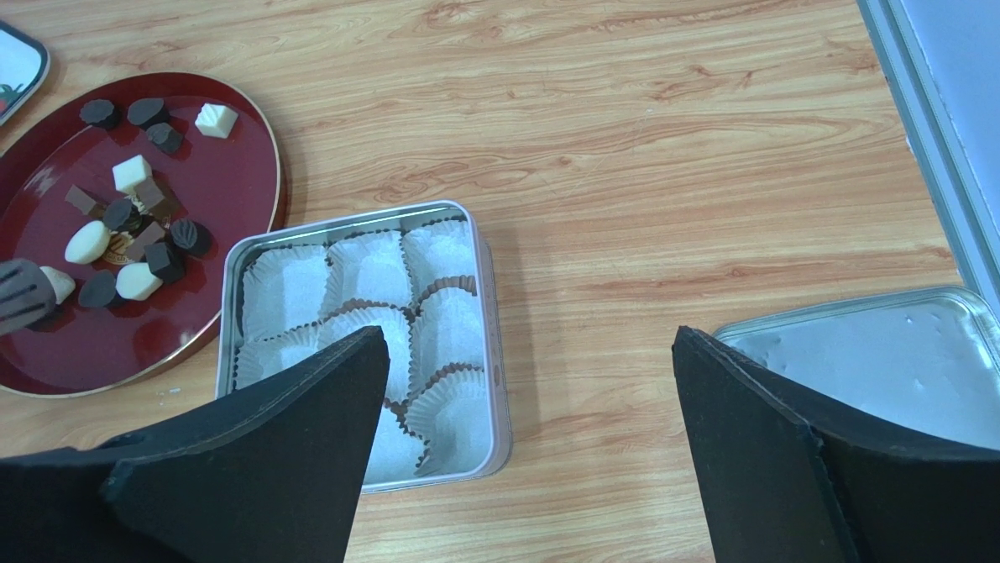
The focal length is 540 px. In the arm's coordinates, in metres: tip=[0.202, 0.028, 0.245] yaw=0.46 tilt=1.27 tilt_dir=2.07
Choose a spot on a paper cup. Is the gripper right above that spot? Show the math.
Paper cup: pixel (285, 277)
Spot straight below the gripper: (574, 433)
Gap right in the image ≈ -0.208 m
Gap up in the image ≈ 0.111 m
Image right, in the arm's axes = (cos(yaw), sin(yaw)) = (cos(0.46), sin(0.46)) = (0.896, 0.444)
Image up, in the arm's axes = (-sin(yaw), cos(yaw)) = (-0.444, 0.896)
Move = gap right × image right + gap up × image up = -0.208 × (0.896, 0.444) + 0.111 × (-0.444, 0.896) = (-0.236, 0.007) m
New position = tip + move = (0.202, 0.028) + (-0.236, 0.007) = (-0.034, 0.035) m
Length of the move = √((-0.236)² + 0.007²) = 0.236 m
Lined up (within 0.02 m)? 0.236 ≥ 0.02, so no
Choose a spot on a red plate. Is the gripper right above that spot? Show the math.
Red plate: pixel (102, 349)
Spot straight below the gripper: (574, 433)
Gap right in the image ≈ -0.378 m
Gap up in the image ≈ 0.069 m
Image right, in the arm's axes = (cos(yaw), sin(yaw)) = (cos(0.46), sin(0.46)) = (0.896, 0.444)
Image up, in the arm's axes = (-sin(yaw), cos(yaw)) = (-0.444, 0.896)
Move = gap right × image right + gap up × image up = -0.378 × (0.896, 0.444) + 0.069 × (-0.444, 0.896) = (-0.369, -0.106) m
New position = tip + move = (0.202, 0.028) + (-0.369, -0.106) = (-0.167, -0.078) m
Length of the move = √((-0.369)² + (-0.106)²) = 0.384 m
Lined up (within 0.02 m)? 0.384 ≥ 0.02, so no
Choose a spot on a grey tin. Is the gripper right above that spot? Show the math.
Grey tin: pixel (400, 218)
Spot straight below the gripper: (574, 433)
Gap right in the image ≈ -0.120 m
Gap up in the image ≈ 0.148 m
Image right, in the arm's axes = (cos(yaw), sin(yaw)) = (cos(0.46), sin(0.46)) = (0.896, 0.444)
Image up, in the arm's axes = (-sin(yaw), cos(yaw)) = (-0.444, 0.896)
Move = gap right × image right + gap up × image up = -0.120 × (0.896, 0.444) + 0.148 × (-0.444, 0.896) = (-0.173, 0.079) m
New position = tip + move = (0.202, 0.028) + (-0.173, 0.079) = (0.029, 0.107) m
Length of the move = √((-0.173)² + 0.079²) = 0.190 m
Lined up (within 0.02 m)? 0.190 ≥ 0.02, so no
